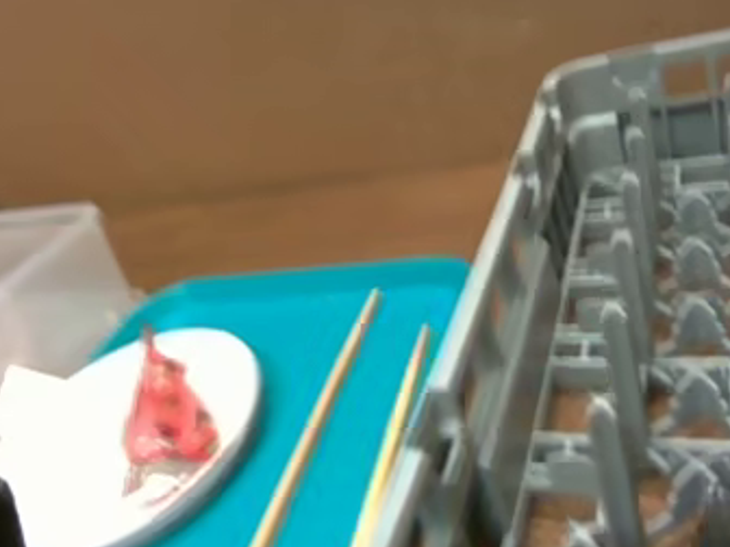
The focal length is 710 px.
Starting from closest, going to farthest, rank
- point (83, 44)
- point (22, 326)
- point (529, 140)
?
point (529, 140) → point (22, 326) → point (83, 44)

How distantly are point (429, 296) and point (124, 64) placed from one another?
45.5 cm

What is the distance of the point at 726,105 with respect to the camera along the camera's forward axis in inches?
17.96

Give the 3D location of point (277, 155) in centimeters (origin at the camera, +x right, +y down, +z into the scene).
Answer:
(-9.2, -12.3, 73.0)

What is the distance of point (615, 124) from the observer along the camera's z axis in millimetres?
483

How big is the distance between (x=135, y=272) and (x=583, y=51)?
1.499ft

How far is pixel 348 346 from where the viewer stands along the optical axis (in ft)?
1.51

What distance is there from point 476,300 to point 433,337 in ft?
0.50

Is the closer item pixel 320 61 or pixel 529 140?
pixel 529 140

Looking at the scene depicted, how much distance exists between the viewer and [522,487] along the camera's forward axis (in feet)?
1.03

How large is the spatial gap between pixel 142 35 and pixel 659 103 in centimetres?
49.8

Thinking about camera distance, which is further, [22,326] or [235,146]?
[235,146]

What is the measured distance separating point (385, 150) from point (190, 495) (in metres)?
0.40

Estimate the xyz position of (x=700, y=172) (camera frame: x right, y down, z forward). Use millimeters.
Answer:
(227, -69, 478)

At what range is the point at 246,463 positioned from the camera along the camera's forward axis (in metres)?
0.41

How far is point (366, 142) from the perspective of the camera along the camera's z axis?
681 mm

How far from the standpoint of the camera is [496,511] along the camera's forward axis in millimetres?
288

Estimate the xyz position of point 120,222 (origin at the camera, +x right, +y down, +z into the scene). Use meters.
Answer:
(-0.291, -0.061, 0.831)

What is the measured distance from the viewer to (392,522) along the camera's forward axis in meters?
0.22

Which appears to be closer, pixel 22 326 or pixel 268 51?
pixel 22 326

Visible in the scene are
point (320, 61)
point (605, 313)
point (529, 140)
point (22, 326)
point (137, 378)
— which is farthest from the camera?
point (320, 61)

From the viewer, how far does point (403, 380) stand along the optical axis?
422 mm

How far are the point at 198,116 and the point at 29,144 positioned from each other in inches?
10.88
